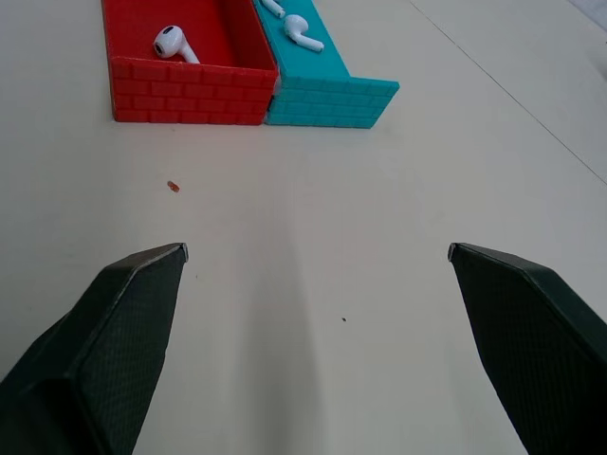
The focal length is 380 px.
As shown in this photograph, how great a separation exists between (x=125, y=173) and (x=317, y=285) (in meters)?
0.11

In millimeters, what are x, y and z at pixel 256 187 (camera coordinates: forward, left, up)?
(201, 22, 21)

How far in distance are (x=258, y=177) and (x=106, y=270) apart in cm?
13.9

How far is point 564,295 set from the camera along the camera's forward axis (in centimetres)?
6.9

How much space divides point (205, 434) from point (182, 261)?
70 millimetres

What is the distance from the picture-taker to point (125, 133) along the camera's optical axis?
0.647ft

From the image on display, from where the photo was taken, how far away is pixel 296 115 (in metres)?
0.23

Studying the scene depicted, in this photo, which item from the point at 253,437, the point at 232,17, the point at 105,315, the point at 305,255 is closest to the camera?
the point at 105,315

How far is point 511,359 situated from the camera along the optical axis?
2.84 inches

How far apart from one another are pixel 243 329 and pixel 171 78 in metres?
0.12

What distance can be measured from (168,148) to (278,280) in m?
0.09

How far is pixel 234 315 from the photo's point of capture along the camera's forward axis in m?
0.16

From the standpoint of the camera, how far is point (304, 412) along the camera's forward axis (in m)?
0.14

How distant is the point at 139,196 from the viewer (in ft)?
0.59

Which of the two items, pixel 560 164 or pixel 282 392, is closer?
pixel 282 392

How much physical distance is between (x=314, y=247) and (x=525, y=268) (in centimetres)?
12.0

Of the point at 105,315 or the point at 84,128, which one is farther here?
the point at 84,128

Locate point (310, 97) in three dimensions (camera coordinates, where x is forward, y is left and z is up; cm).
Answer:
(22.4, -0.8, 7.7)

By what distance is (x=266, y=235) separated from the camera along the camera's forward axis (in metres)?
0.18

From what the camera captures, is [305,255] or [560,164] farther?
[560,164]

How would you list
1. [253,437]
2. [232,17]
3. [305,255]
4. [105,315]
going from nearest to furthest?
1. [105,315]
2. [253,437]
3. [305,255]
4. [232,17]

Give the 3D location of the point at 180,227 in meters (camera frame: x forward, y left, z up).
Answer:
(0.174, 0.054, 0.000)

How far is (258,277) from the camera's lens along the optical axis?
0.558ft
